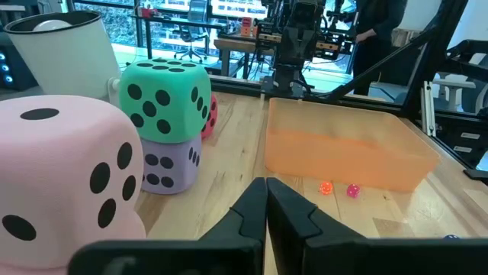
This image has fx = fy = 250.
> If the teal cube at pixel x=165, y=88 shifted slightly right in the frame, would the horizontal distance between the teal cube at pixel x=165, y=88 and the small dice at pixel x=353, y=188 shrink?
yes
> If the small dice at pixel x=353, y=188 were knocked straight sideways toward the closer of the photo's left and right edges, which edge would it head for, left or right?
right
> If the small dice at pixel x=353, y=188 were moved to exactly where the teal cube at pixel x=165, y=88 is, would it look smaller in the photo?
no
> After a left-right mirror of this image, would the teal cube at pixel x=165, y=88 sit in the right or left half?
right
